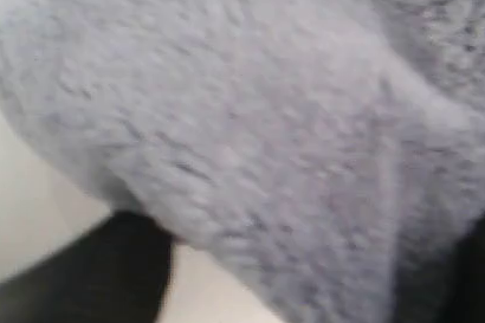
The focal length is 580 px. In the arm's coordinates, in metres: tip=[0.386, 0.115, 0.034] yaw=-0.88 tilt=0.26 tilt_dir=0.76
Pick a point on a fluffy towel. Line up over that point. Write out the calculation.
Fluffy towel: at (331, 110)
Going straight down, the gripper lands at: (306, 261)
Gap right in the image ≈ 0.004 m
Gap up in the image ≈ 0.034 m
Image right, in the arm's axes = (cos(yaw), sin(yaw)) = (cos(-0.88), sin(-0.88)) = (0.637, -0.771)
Image up, in the arm's axes = (-sin(yaw), cos(yaw)) = (0.771, 0.637)
Move = gap right × image right + gap up × image up = 0.004 × (0.637, -0.771) + 0.034 × (0.771, 0.637) = (0.029, 0.019) m
New position = tip + move = (0.386, 0.115) + (0.029, 0.019) = (0.415, 0.134) m
Distance to move = √(0.029² + 0.019²) = 0.035 m
Lined up before moving (within 0.02 m)? 0.035 ≥ 0.02, so no
